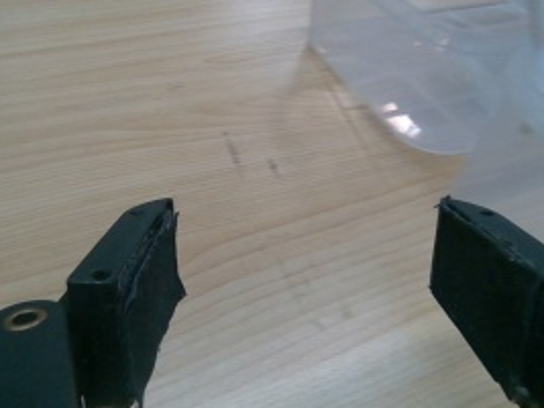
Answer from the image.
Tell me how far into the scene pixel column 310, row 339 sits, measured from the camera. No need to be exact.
Looks like 8 in.
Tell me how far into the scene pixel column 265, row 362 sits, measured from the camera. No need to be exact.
Looks like 8 in.
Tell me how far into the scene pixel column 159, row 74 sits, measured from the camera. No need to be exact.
Looks like 12 in.
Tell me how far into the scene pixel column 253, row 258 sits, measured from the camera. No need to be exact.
Looks like 9 in.
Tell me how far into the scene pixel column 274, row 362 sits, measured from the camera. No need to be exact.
Looks like 8 in.
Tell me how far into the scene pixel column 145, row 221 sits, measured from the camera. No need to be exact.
Looks like 4 in.
